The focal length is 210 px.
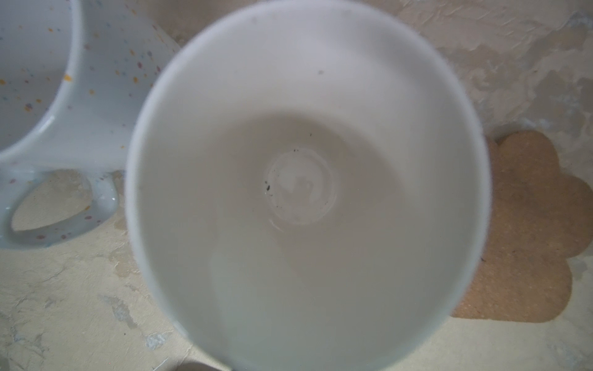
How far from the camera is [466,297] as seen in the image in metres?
0.145

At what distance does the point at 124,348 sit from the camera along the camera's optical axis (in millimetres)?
182

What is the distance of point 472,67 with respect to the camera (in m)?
0.147

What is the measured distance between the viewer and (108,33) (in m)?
0.076

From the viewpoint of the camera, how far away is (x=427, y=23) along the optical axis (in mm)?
150

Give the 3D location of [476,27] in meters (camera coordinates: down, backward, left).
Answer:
(-0.102, -0.146, -0.129)

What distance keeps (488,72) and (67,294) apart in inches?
15.01

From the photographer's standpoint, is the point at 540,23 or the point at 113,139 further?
the point at 540,23

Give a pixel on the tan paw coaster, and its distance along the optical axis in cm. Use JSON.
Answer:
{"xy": [529, 225], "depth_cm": 13.9}

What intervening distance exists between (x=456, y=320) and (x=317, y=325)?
0.153m

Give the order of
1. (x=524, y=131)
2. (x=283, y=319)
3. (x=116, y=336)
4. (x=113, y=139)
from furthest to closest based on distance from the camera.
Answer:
(x=116, y=336) → (x=524, y=131) → (x=113, y=139) → (x=283, y=319)

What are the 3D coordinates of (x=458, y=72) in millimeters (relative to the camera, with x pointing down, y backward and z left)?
(-73, -148, -117)

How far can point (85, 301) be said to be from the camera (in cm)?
18.6

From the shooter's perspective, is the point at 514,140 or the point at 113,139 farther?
the point at 514,140

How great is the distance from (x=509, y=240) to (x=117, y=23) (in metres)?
0.240

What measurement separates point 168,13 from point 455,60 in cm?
22.5

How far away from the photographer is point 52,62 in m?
0.122

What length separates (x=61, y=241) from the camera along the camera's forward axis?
105 mm
